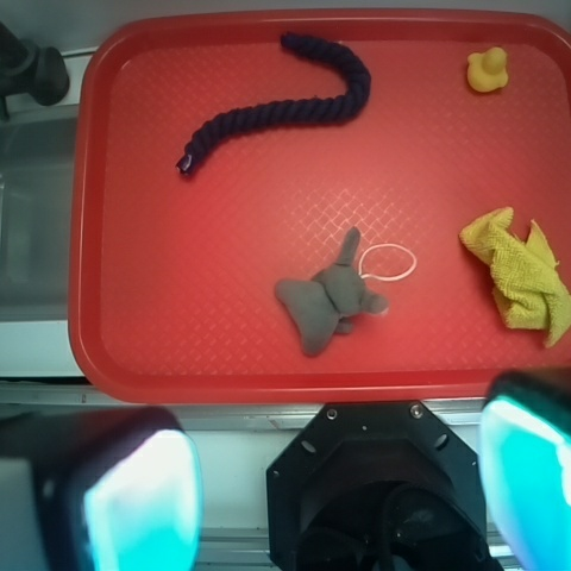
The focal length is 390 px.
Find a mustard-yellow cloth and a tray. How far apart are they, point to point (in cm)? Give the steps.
Mustard-yellow cloth: pixel (521, 273), depth ~ 26.7 cm
Tray: pixel (337, 380), depth ~ 27.5 cm
Gap in the image plane ~ 14.7 cm
Depth gap = 27.5 - 26.7 = 0.8 cm
Distance = sqrt(gap in the image plane**2 + depth gap**2) = sqrt(14.7**2 + 0.8**2) = 14.7 cm
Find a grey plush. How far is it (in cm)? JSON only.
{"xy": [330, 305], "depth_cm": 26.6}
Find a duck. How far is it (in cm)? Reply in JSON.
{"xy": [488, 69], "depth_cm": 28.6}
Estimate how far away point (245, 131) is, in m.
0.29
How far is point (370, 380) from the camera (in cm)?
27.5
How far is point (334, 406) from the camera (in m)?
0.27
